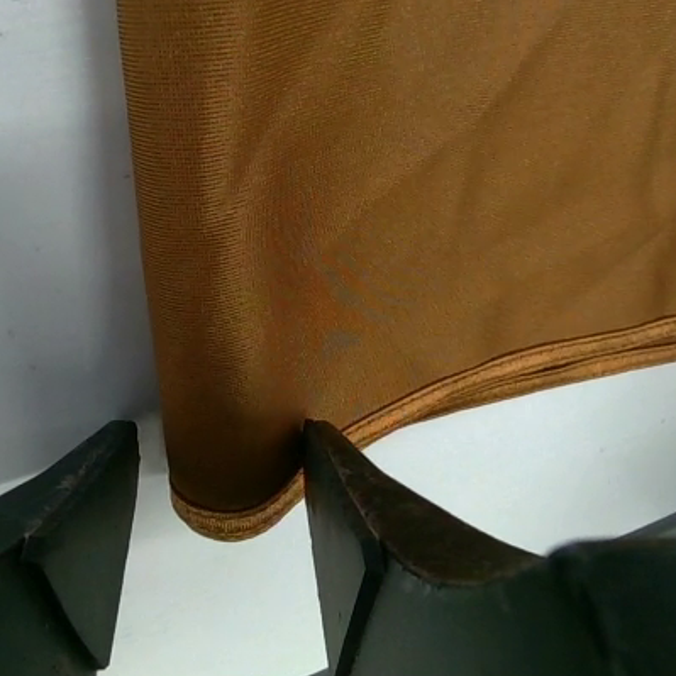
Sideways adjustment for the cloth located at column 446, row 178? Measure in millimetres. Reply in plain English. The TCP must translate sideways to align with the cloth located at column 446, row 178, by 50 mm right.
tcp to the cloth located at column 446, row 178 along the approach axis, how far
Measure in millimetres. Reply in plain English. The approach-axis offset between the TCP and the cloth located at column 446, row 178 is 39 mm.
